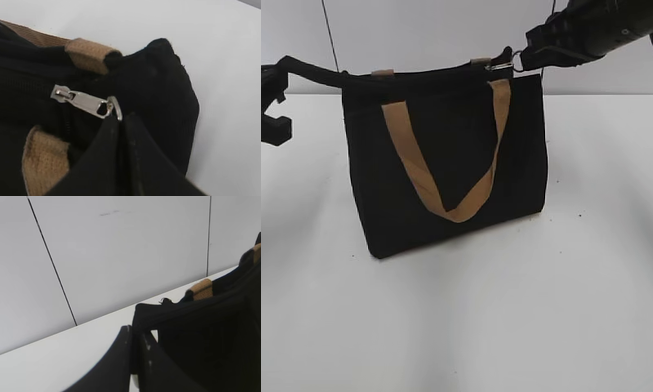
farther from lens, pixel 209,71 or pixel 34,145 - Pixel 209,71.
pixel 148,140 vs pixel 201,188 nearer camera - Pixel 148,140.
line length pixel 134,49 to pixel 201,188 - 0.189 m.
pixel 134,49 camera depth - 0.366 m.
